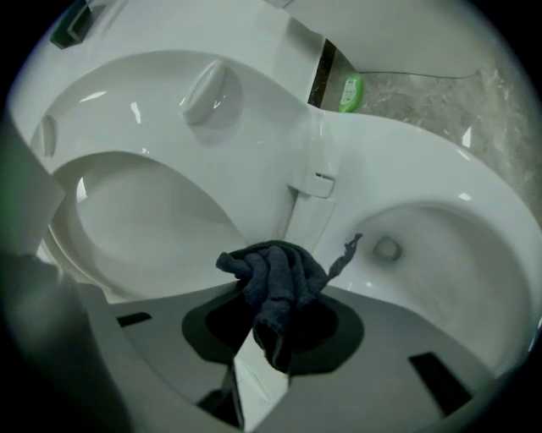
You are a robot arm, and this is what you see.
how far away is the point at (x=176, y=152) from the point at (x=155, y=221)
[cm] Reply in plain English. Roughly 8.4 cm.
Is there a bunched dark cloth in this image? yes
